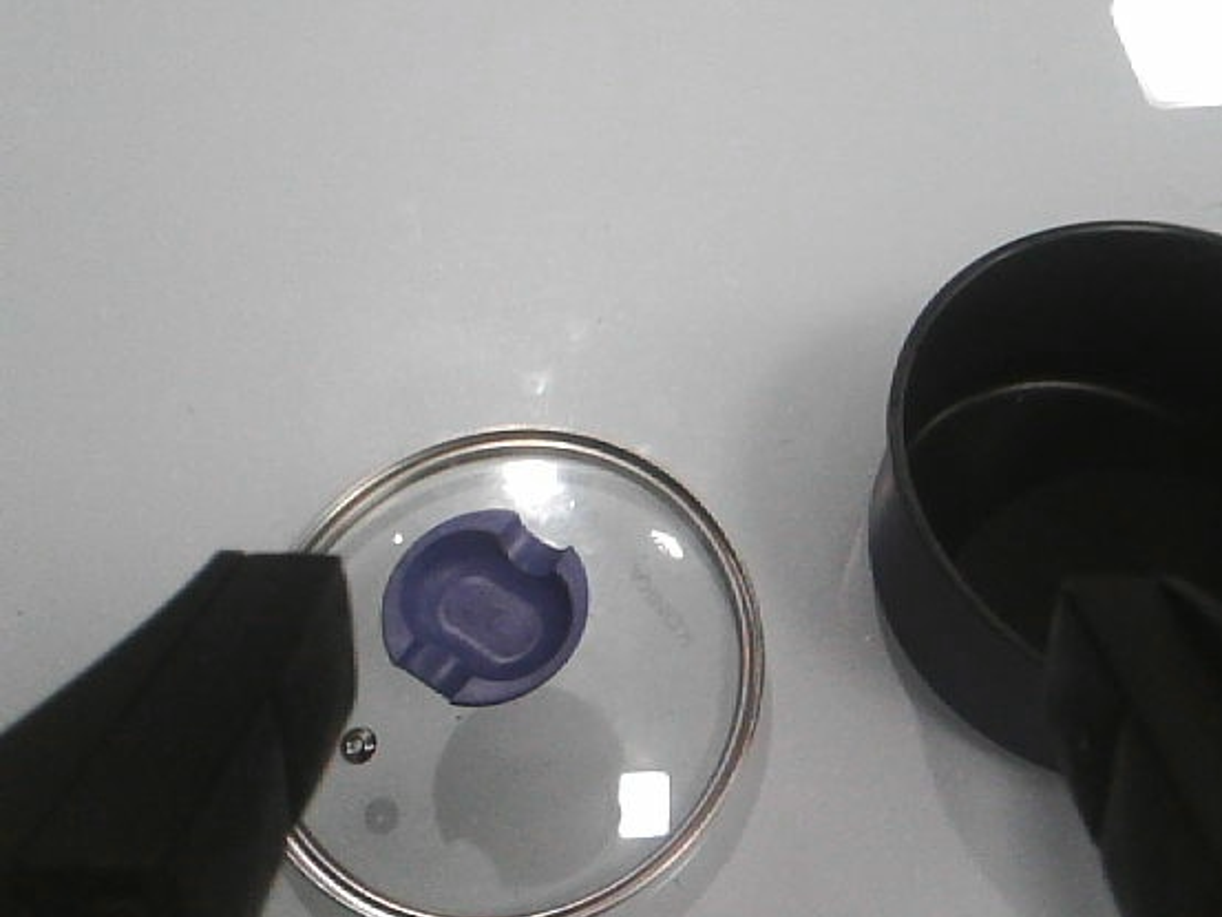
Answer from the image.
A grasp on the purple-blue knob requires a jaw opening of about 6.0cm.
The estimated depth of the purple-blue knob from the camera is 32.7cm.
